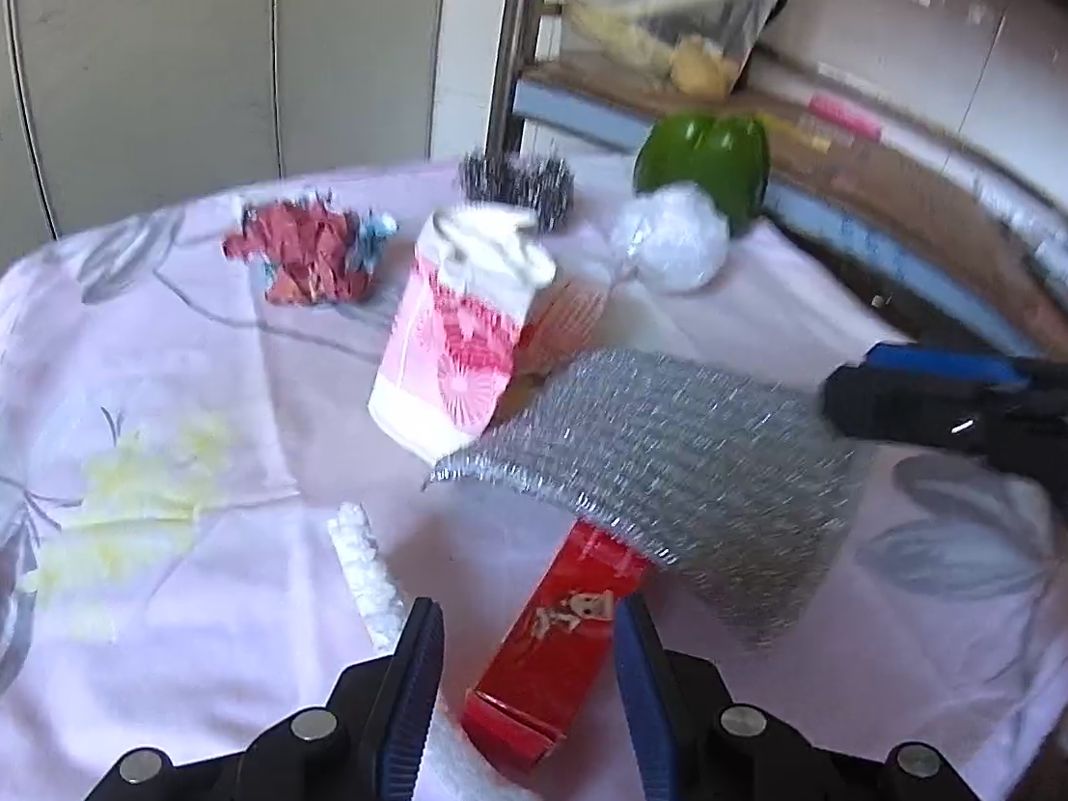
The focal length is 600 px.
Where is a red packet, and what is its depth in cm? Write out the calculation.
Location: (523, 708)
Edges: (513, 626), (595, 677)
Size in pixels = sqrt((595 - 513)**2 + (677 - 626)**2) = 97 px
True size ~ 2.3 cm
Depth = focal length * true size / size in pixels = 600 * 2.3 / 97 = 14.2 cm
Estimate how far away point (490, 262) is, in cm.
17.5
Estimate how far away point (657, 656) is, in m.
0.097
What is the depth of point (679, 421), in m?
0.176
